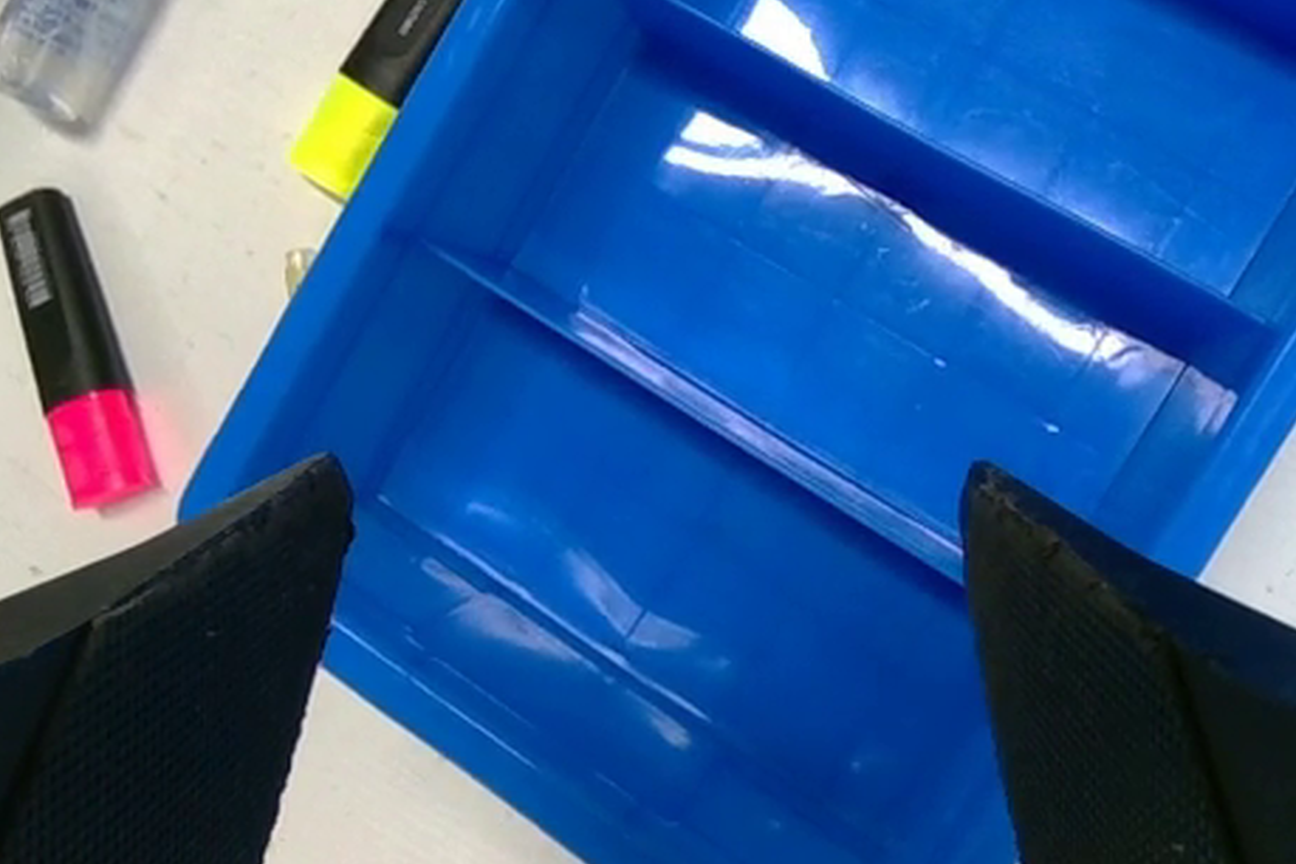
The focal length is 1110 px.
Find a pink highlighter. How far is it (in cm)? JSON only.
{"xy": [72, 345], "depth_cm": 35.1}
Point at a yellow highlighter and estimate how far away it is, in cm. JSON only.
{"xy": [354, 117], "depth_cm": 33.6}
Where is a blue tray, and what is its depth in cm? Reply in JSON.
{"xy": [964, 63], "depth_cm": 30.9}
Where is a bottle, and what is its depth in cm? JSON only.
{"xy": [72, 21], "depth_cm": 34.6}
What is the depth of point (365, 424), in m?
0.305
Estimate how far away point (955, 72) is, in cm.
30.9
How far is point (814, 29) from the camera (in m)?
0.318
